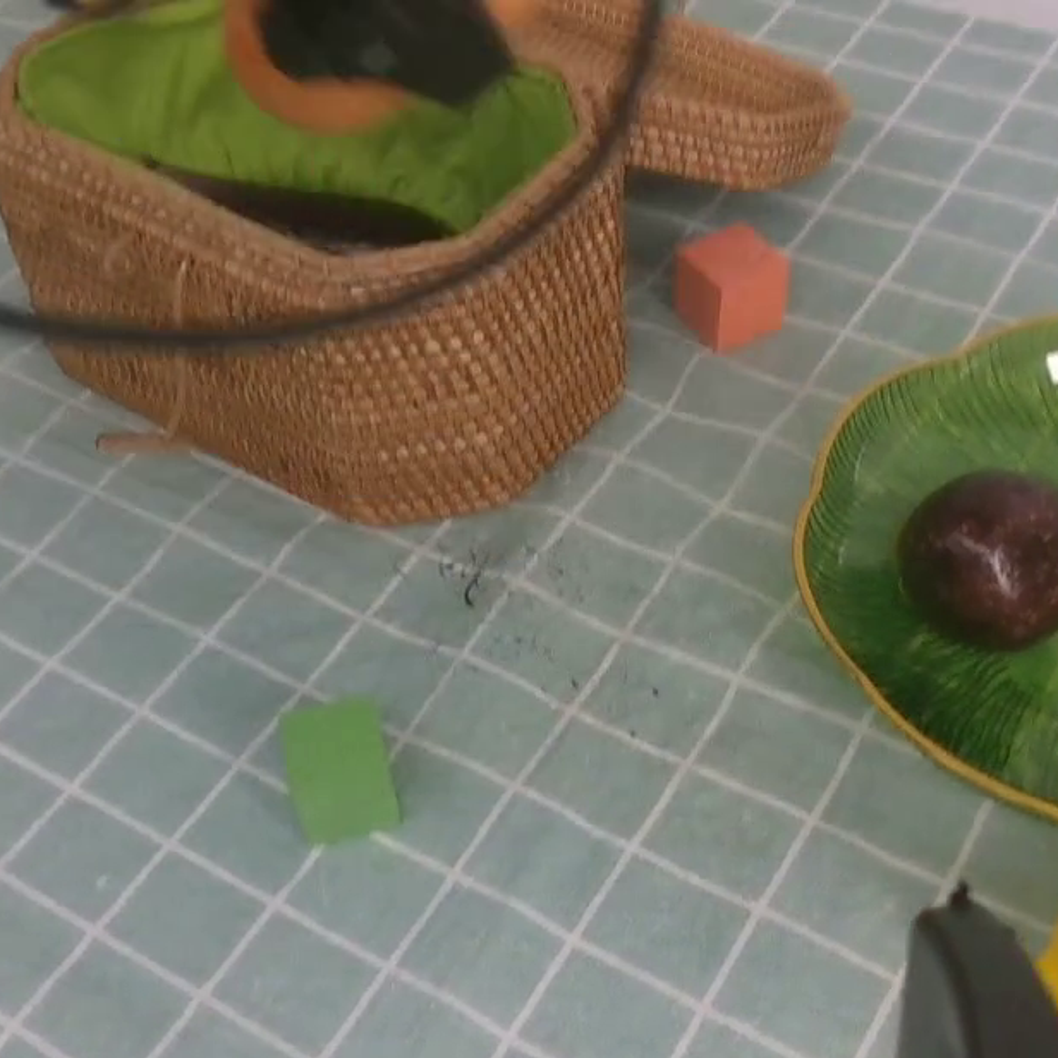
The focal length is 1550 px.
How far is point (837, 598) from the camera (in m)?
0.567
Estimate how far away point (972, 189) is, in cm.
75.4
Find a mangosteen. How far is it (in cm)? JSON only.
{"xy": [993, 538], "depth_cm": 52.1}
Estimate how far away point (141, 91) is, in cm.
69.4
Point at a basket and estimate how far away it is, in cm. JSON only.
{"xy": [404, 418], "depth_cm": 58.7}
